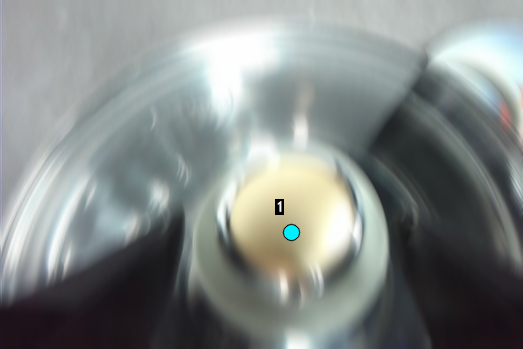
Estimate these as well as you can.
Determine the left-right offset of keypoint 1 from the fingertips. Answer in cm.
right: 0.1 centimeters
